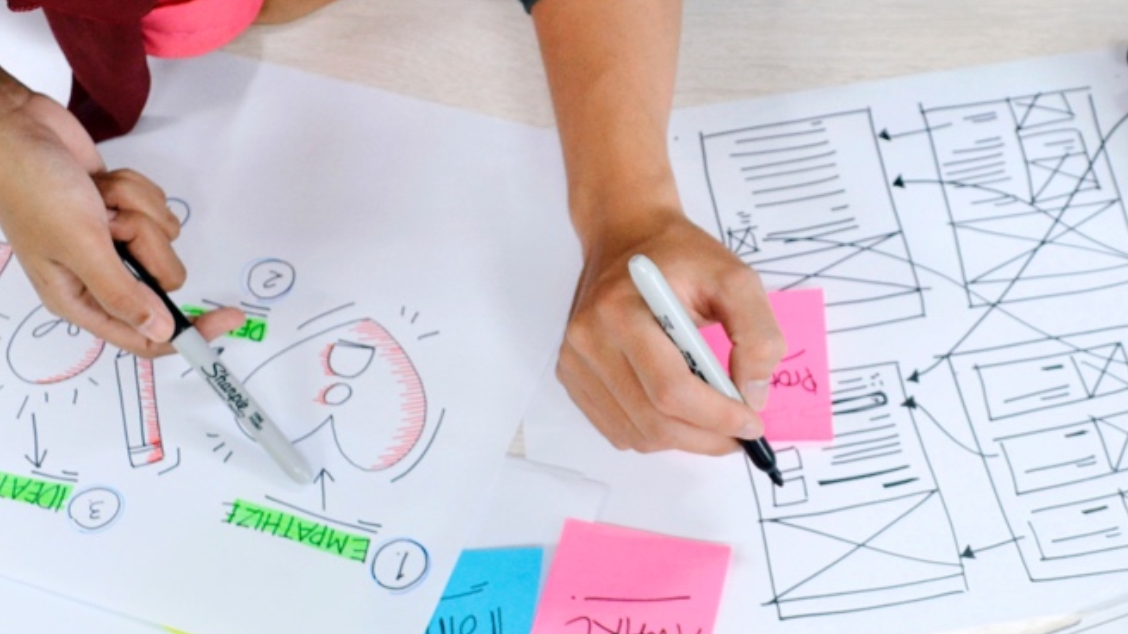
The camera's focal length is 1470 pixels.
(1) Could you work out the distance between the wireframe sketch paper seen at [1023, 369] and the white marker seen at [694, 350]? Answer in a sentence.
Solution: The direct distance between the wireframe sketch paper seen at [1023, 369] and the white marker seen at [694, 350] works out to 15.7 cm.
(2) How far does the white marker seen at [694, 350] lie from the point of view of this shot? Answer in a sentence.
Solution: The estimated depth of the white marker seen at [694, 350] from the camera is 59.2 cm.
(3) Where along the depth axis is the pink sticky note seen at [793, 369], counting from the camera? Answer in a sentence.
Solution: The distance between the camera and the pink sticky note seen at [793, 369] comes out to 66.3 cm.
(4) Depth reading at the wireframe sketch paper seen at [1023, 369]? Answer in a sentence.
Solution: From the lens, the wireframe sketch paper seen at [1023, 369] is about 65.5 cm away.
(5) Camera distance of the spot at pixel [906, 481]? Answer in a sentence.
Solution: The spot at pixel [906, 481] is at a depth of 63.3 cm.
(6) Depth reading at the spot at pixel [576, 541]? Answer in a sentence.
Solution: The camera is separated from the spot at pixel [576, 541] by 62.6 cm.
